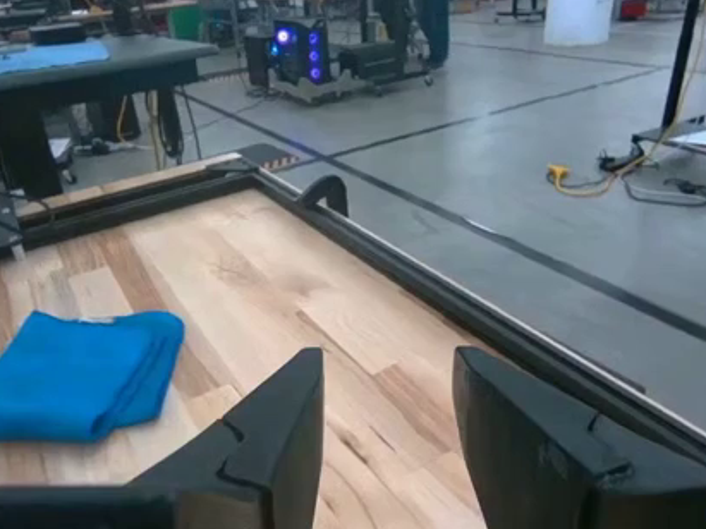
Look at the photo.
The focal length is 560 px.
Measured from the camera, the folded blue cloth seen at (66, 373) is 0.4 m away.
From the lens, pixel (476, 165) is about 3.4 m away.
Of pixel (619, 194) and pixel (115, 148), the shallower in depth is pixel (619, 194).
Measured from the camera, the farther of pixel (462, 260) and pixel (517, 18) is pixel (517, 18).
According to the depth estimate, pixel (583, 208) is 2.8 m from the camera.
